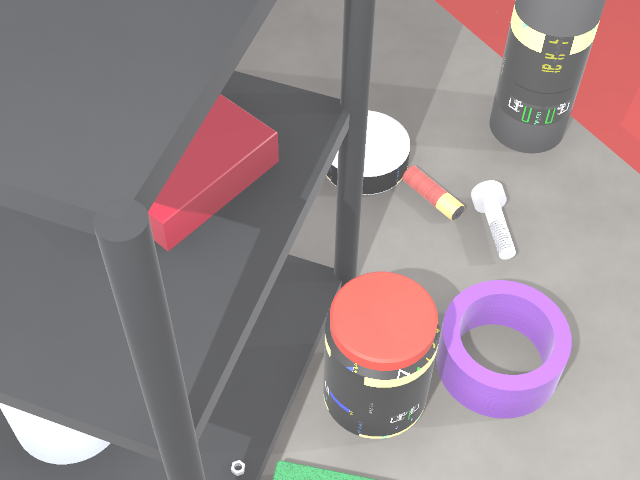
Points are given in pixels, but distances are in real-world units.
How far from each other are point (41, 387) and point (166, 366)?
15.3 centimetres

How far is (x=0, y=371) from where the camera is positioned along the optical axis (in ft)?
1.79

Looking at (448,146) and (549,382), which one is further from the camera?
(448,146)

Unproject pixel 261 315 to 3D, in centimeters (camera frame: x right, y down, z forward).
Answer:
(-5.0, 6.4, 81.6)

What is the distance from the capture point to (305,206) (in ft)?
2.05

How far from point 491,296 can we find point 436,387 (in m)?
0.09

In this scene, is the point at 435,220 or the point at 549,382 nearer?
the point at 549,382

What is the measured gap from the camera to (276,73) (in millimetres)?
1015

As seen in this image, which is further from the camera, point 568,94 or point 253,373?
point 568,94

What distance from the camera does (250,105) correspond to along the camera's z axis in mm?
675

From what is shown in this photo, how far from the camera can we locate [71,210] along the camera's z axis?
357 mm

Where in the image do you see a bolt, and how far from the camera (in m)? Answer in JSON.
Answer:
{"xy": [492, 205], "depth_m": 0.882}

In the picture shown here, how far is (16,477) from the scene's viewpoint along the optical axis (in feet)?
2.39

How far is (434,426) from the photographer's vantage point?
0.77 meters

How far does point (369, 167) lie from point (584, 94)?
116.1 centimetres

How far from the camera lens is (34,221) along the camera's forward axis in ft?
2.01

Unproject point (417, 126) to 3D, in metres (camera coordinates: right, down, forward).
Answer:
(0.099, -0.115, 0.972)

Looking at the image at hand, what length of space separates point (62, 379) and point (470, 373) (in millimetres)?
334
